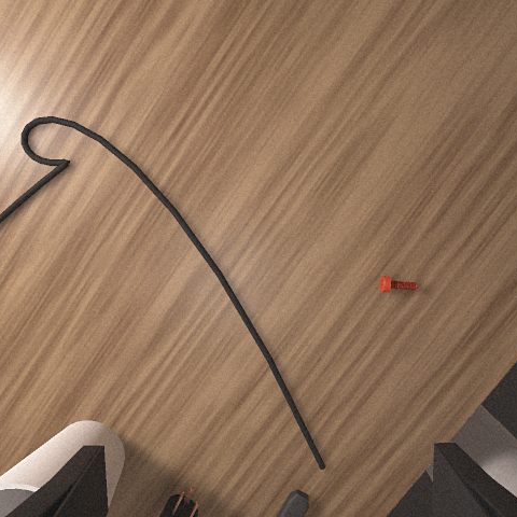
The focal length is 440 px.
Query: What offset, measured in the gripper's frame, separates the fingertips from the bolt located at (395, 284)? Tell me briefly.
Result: Move 91mm right, 20mm up and 192mm forward.
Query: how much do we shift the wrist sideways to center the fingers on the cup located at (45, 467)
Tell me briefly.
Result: Roughly 132mm left for the cup located at (45, 467).
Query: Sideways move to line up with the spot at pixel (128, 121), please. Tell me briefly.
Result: Estimate: 97mm left.
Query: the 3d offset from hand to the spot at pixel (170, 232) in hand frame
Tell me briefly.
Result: About 69mm left, 56mm up and 203mm forward.
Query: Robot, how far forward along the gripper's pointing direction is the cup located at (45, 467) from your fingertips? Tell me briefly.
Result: Roughly 131mm.
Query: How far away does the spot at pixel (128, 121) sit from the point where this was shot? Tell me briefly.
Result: The depth is 310mm.
